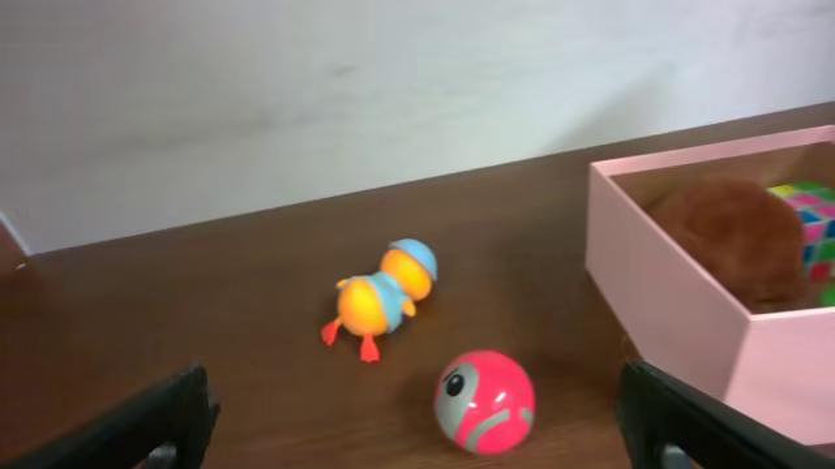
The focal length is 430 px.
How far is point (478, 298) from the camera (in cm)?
37.8
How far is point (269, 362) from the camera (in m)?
0.35
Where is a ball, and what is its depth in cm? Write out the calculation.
Pixel: (485, 388)
Opposite edges: (435, 402), (534, 402)
Size in the image = 534 - 435 = 99 px
Physical size ≈ 5.5 cm
Distance = focal length · physical size / size in the image = 430 · 5.5 / 99 = 23.9 cm
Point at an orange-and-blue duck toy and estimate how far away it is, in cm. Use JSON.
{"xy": [379, 295], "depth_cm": 33.6}
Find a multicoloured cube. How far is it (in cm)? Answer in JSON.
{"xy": [806, 196], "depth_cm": 32.1}
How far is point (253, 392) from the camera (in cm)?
32.6
